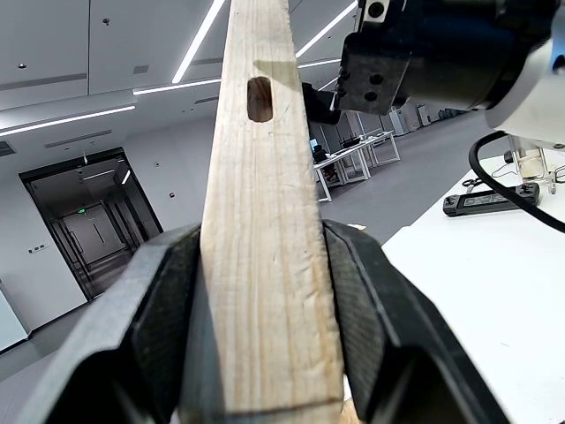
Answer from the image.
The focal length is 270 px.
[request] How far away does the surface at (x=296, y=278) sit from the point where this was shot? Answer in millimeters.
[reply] Close to 73mm.
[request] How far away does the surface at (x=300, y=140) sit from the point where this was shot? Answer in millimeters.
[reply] Close to 98mm.
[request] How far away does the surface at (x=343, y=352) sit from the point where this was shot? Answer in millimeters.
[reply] Close to 70mm.
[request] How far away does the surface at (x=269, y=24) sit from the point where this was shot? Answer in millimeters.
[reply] Close to 118mm.
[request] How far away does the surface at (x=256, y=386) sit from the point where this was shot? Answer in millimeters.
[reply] Close to 61mm.
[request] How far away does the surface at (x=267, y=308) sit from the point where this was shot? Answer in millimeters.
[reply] Close to 69mm.
